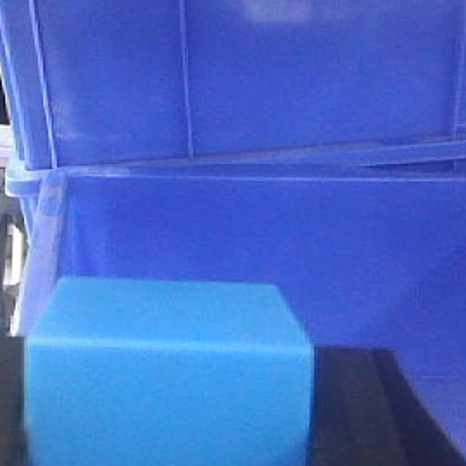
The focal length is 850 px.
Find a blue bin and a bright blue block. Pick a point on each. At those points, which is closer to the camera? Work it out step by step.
Blue bin: pixel (437, 271), depth ≈ 62.2 cm
Bright blue block: pixel (164, 439), depth ≈ 10.4 cm
Comparison: 10.4 < 62.2
Answer: bright blue block
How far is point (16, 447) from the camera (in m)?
0.097
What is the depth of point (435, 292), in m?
0.629
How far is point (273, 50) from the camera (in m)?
0.591
